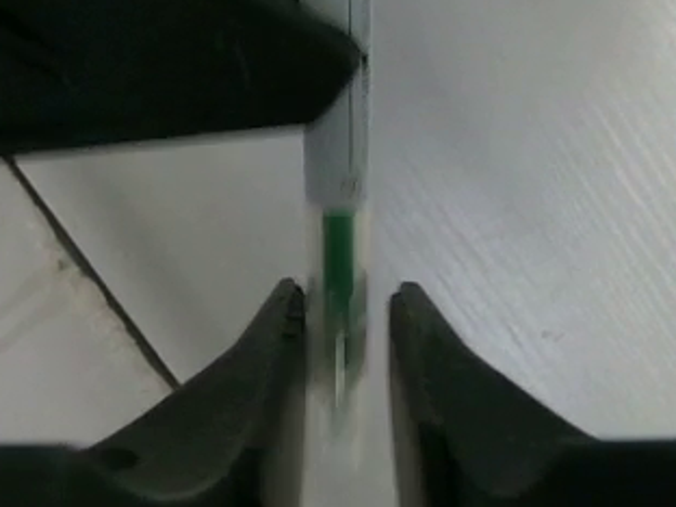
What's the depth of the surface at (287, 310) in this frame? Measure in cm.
12.8
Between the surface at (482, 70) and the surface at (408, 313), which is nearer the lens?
surface at (408, 313)
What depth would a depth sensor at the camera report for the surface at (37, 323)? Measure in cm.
32.3
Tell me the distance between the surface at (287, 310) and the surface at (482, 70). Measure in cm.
13.9
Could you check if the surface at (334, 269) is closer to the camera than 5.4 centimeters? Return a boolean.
false
